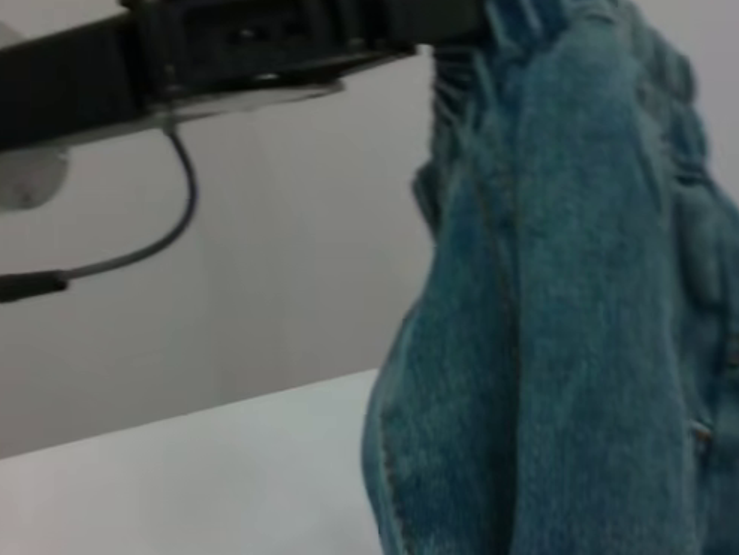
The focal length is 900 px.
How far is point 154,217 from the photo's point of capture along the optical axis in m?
1.067

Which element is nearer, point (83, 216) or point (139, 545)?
point (139, 545)

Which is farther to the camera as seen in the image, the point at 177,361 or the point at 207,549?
the point at 177,361

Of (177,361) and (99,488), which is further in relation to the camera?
(177,361)

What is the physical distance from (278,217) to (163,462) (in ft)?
1.253

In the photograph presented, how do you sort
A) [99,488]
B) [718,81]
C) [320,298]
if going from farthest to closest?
[320,298] → [99,488] → [718,81]

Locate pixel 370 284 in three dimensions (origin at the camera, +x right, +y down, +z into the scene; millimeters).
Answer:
(1, 7, 815)

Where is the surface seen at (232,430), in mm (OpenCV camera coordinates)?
(-96, 107, 640)

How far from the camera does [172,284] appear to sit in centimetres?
108.4

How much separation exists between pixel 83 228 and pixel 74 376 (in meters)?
0.172

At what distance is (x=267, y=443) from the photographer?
618 mm

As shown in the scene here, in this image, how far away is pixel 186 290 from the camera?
109.9cm

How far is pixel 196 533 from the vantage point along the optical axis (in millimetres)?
518

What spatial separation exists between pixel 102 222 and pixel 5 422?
254 millimetres

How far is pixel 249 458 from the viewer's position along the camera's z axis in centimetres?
59.9

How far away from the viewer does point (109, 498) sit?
22.27 inches

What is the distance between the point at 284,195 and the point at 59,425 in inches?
16.25

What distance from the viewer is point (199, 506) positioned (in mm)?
547

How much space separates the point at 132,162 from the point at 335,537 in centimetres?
65.2

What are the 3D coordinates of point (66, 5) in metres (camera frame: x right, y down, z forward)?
(-0.302, -0.272, 0.936)

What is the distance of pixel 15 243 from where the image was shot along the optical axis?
1.040 m

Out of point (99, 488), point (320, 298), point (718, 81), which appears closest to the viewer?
point (718, 81)
